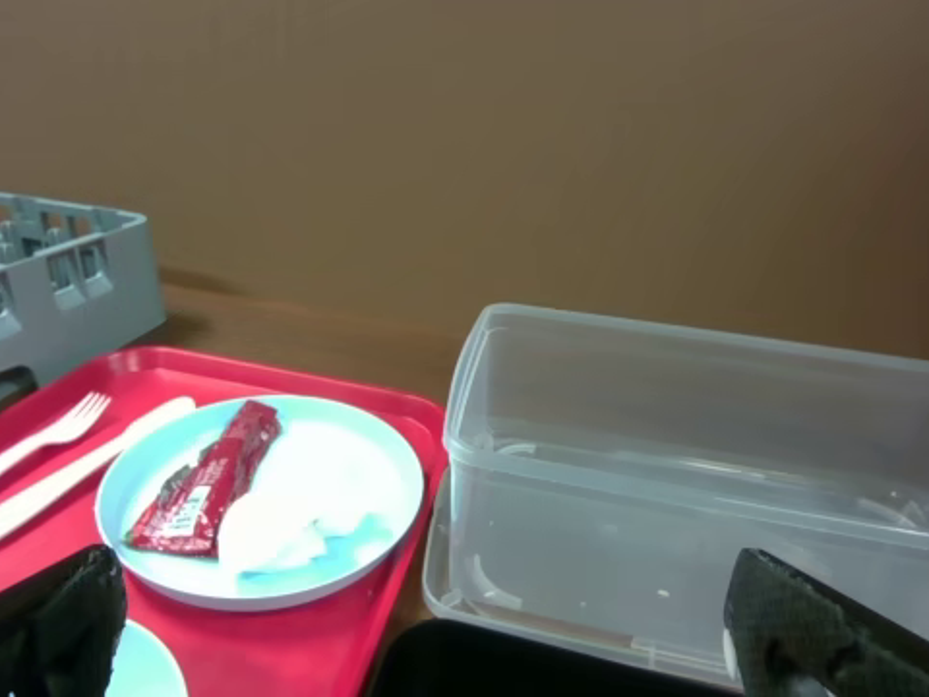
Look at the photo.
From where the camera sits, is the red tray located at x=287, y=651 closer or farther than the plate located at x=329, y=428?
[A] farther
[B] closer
[B]
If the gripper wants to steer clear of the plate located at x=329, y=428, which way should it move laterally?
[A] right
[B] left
[A]
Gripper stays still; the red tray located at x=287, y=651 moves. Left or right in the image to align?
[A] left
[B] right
[B]
